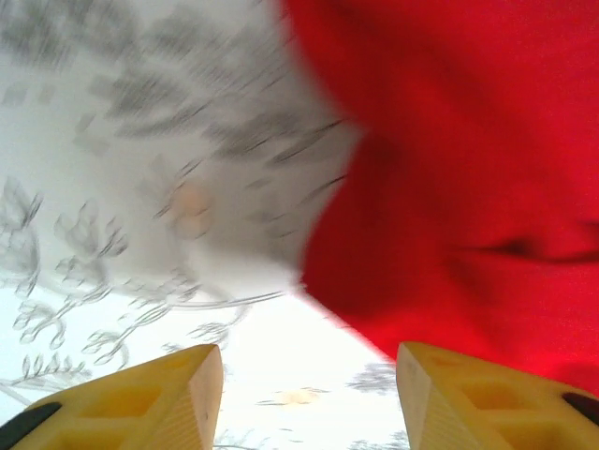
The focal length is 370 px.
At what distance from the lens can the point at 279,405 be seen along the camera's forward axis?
0.432 ft

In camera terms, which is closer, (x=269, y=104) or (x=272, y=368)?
(x=269, y=104)

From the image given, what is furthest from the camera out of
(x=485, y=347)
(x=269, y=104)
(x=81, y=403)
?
(x=485, y=347)

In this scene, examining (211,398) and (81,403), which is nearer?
(81,403)

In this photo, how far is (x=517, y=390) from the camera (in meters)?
0.07

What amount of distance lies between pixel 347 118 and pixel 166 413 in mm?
88

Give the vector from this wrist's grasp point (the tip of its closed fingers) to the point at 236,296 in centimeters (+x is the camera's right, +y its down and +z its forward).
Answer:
(-2.4, -1.1, 2.7)

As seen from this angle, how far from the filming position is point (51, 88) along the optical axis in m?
0.10

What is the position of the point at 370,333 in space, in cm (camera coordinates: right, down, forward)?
(2.3, 3.7, 12.5)

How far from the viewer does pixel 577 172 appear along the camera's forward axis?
0.368 feet

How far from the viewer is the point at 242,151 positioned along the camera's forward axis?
11.0 centimetres

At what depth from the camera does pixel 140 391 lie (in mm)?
71

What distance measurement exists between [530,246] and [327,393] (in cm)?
8.6

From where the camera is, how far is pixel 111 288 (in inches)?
4.69

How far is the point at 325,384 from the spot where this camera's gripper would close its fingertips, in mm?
43

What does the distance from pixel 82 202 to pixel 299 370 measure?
0.297 ft

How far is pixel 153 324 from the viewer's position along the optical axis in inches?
4.83

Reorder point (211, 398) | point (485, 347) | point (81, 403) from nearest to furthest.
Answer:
point (81, 403)
point (211, 398)
point (485, 347)

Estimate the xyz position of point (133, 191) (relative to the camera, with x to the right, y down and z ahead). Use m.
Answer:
(-0.052, -0.010, 0.112)

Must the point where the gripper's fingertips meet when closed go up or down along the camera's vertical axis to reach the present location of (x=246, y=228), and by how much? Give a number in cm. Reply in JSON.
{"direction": "up", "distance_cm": 3.3}

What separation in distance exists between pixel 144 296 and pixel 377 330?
7.9 centimetres

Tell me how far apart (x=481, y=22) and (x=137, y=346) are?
5.85 inches

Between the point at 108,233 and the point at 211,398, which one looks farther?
the point at 108,233

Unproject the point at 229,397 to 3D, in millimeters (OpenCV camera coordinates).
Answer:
(-26, 61, 130)

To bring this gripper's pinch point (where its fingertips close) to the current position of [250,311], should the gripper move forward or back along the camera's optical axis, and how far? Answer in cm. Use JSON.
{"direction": "forward", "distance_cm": 2.9}

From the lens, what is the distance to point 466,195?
0.11m

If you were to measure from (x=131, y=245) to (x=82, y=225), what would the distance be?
0.053 feet
